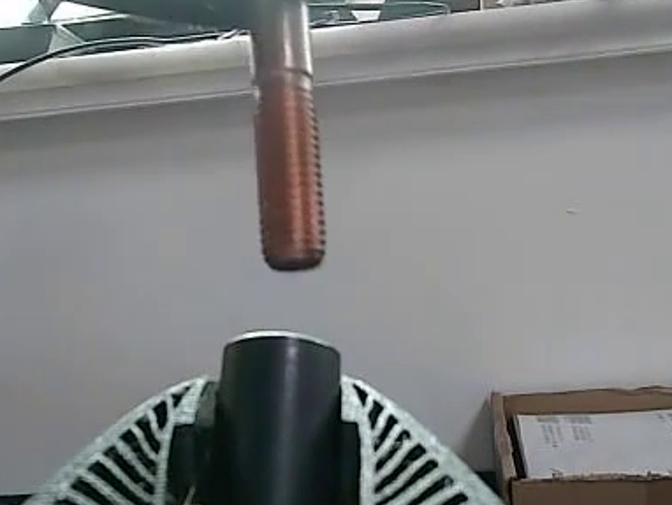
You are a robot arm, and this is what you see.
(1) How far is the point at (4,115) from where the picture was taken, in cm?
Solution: roughly 48.6 cm
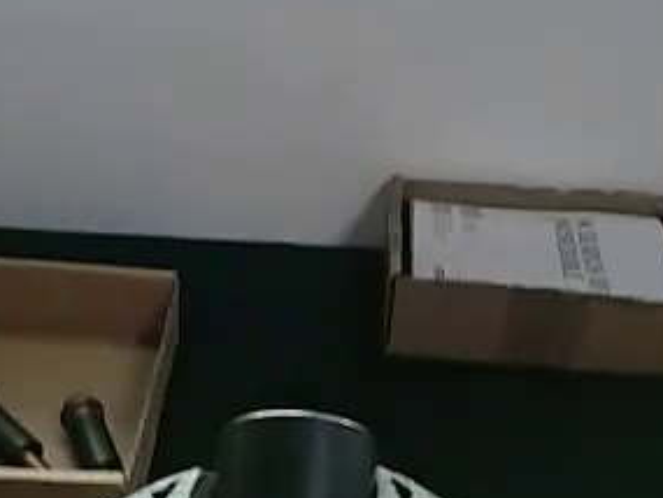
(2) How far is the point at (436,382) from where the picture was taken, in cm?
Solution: roughly 55.7 cm
